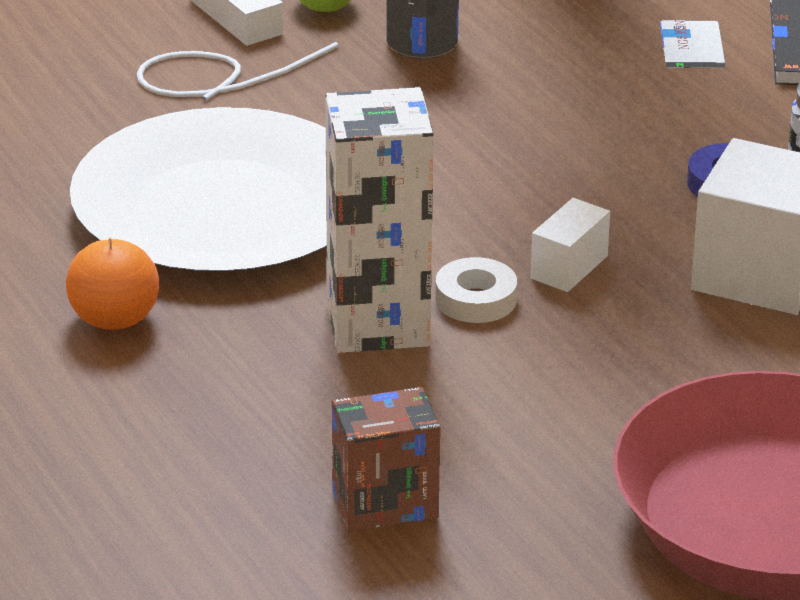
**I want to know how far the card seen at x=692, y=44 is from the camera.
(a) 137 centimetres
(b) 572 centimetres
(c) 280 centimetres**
(c) 280 centimetres

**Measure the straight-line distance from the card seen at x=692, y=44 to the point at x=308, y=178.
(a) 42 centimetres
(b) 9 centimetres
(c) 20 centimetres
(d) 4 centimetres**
(a) 42 centimetres

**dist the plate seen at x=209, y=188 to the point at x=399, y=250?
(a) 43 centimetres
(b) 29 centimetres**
(b) 29 centimetres

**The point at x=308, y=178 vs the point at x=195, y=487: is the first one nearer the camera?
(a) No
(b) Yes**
(a) No

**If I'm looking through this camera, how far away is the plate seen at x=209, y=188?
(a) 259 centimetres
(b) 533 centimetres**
(a) 259 centimetres

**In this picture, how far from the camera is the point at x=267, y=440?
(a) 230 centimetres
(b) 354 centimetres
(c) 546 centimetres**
(a) 230 centimetres

